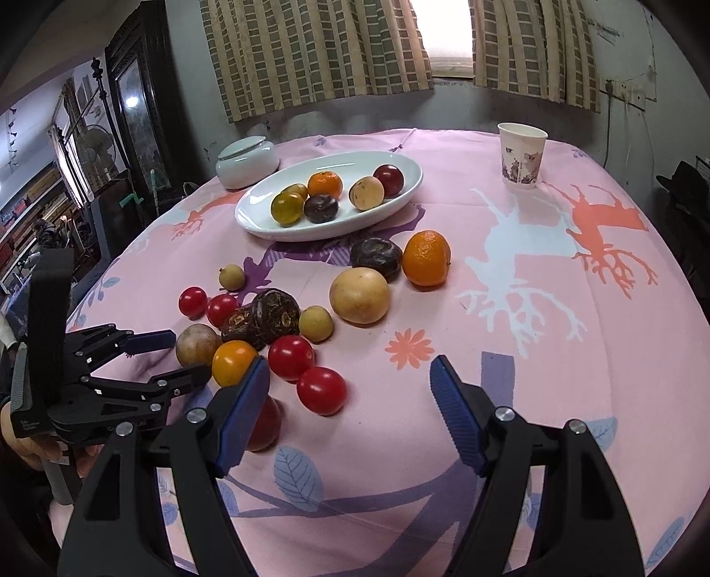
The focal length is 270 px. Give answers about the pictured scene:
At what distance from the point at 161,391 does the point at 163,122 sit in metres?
1.515

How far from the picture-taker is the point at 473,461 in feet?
0.220

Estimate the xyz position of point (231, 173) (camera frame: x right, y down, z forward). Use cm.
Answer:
(-23.8, -23.2, 47.0)

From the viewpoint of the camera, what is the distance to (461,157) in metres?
0.394

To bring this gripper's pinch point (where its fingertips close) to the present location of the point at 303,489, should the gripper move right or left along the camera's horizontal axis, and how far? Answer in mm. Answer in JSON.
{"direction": "left", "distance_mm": 29}

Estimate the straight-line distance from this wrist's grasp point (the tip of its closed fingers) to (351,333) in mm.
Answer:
71

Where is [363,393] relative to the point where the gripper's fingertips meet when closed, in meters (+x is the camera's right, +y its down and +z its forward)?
(0.006, 0.029, 0.035)

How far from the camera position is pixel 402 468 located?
126mm

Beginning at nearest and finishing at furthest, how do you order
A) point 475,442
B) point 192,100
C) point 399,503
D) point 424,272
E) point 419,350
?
point 475,442 < point 399,503 < point 419,350 < point 424,272 < point 192,100

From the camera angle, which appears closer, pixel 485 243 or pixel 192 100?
pixel 485 243

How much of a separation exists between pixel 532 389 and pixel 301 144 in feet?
2.233

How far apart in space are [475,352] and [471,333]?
0.016 metres

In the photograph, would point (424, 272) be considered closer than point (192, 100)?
Yes

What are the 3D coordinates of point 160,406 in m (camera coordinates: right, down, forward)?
(-0.114, 0.070, 0.122)

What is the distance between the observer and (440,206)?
0.305 metres

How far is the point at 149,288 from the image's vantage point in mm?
303

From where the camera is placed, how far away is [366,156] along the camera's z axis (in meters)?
0.410

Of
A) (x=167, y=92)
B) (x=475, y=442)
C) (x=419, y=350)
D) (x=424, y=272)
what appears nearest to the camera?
(x=475, y=442)

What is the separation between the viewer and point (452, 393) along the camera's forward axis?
0.304 feet

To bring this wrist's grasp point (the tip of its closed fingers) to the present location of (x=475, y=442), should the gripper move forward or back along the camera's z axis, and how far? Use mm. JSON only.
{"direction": "back", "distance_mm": 61}

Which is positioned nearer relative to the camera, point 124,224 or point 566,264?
point 566,264

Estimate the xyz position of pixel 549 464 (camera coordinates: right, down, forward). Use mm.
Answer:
(66, 58, 59)

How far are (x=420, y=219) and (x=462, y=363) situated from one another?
0.589 ft

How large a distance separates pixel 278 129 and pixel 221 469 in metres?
1.336

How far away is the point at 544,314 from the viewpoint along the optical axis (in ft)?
0.554

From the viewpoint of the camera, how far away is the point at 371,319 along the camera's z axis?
0.196 meters

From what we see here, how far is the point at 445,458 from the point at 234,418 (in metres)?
0.114
